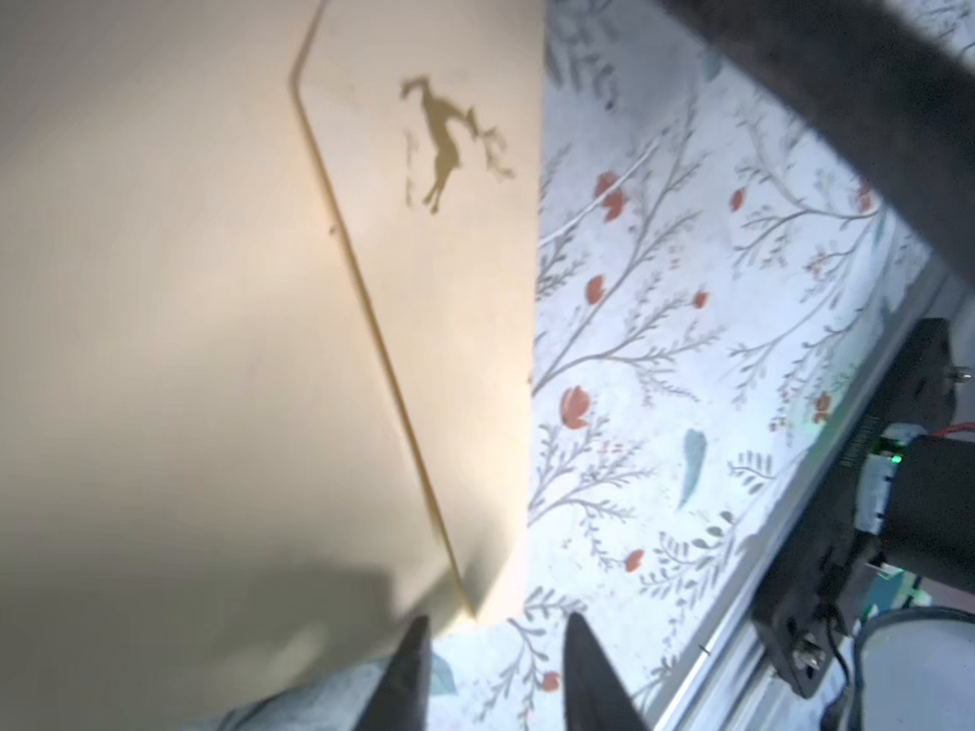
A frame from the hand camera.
Operator: If the small gold deer at 450,146 and the tan envelope at 142,338 were packed in a box in reverse order from how the photo shows them, which side would the tan envelope at 142,338 be on, left or right?
(a) left
(b) right
Robot: b
Operator: When pixel columns are numbered from the right, which object has the smaller column index, the small gold deer at 450,146 or the tan envelope at 142,338?
(a) the small gold deer
(b) the tan envelope
Robot: a
